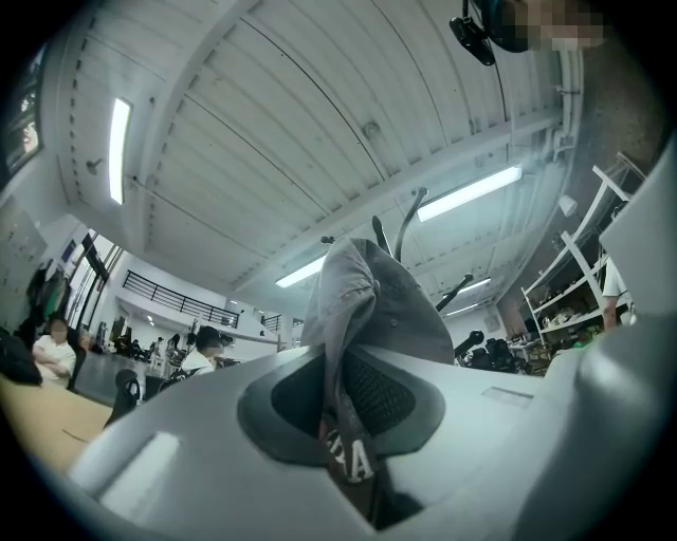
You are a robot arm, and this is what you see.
**The surface at x=236, y=269: less than 5 meters from camera?
[A] No
[B] Yes**
[B] Yes

**Give the depth of the surface at x=302, y=182 relative to the camera.
[A] 2.16 meters
[B] 1.43 meters
[C] 3.26 meters
[D] 4.93 meters**
[B] 1.43 meters

**How far off is the surface at x=347, y=187 from whoever took this picture?
[A] 1.51 meters
[B] 0.70 meters**
[A] 1.51 meters

**Please verify whether the lens is less than 1 meter from the surface at x=225, y=282.
[A] Yes
[B] No**
[B] No

**Estimate the distance between the camera and the surface at x=472, y=228.
[A] 1.14 meters
[B] 2.03 meters**
[B] 2.03 meters

**How much farther than the surface at x=313, y=231 is the surface at x=229, y=267 from the camera?
[A] 0.64 meters
[B] 0.32 meters**
[A] 0.64 meters

